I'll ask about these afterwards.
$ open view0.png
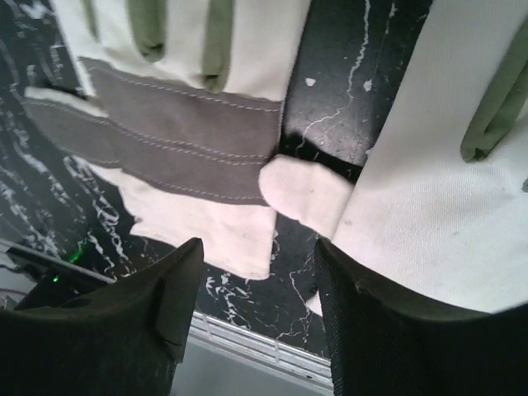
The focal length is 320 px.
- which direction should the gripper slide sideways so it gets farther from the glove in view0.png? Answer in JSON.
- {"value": "right"}
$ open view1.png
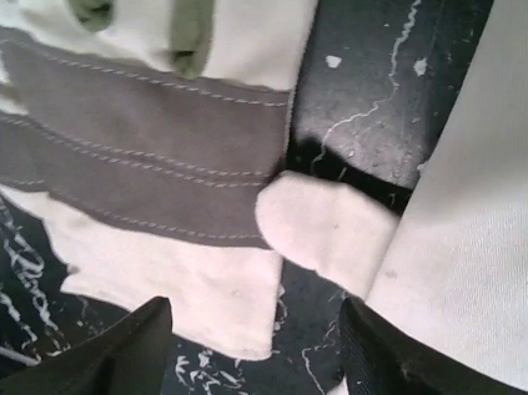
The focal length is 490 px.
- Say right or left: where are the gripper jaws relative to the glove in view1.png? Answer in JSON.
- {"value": "right"}
